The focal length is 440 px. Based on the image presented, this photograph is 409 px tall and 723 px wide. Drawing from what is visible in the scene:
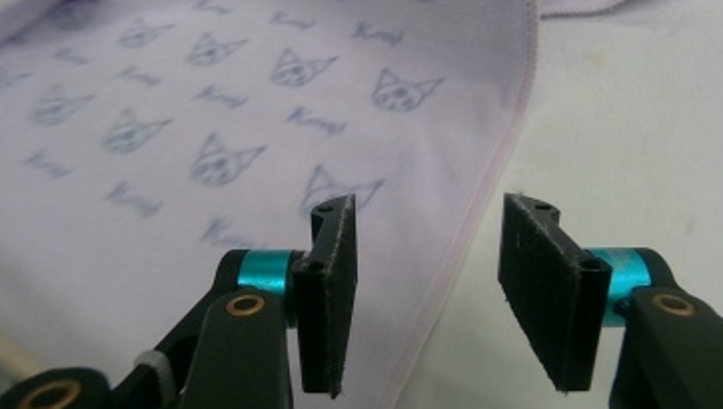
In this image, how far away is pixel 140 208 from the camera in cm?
17.6

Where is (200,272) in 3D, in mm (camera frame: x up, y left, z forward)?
(-24, 56, 155)

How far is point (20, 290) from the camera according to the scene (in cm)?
16.2

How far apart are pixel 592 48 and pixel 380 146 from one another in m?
0.103

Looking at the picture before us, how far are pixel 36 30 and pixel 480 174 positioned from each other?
0.912 ft

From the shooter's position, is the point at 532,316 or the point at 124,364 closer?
the point at 532,316

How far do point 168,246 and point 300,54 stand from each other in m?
0.109

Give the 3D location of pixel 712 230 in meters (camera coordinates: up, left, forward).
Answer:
(-0.008, -0.111, 0.130)

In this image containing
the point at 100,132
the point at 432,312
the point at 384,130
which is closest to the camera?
the point at 432,312

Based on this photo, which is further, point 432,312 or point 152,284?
point 152,284

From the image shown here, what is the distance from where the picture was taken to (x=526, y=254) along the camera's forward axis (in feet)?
0.278

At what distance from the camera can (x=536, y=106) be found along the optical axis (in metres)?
0.170

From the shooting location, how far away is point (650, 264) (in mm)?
74

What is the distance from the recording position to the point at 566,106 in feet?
0.549

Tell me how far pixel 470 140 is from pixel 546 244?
9.5 centimetres

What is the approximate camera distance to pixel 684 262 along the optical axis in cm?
12.6

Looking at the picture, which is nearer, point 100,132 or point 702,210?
point 702,210

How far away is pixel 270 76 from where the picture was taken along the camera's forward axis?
0.683 ft

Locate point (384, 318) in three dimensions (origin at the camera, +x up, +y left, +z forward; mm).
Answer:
(-35, -7, 133)

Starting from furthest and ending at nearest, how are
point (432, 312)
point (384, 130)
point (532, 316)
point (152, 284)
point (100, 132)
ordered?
point (100, 132)
point (384, 130)
point (152, 284)
point (432, 312)
point (532, 316)

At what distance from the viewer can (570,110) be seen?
6.52 inches

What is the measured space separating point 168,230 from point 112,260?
2.2cm
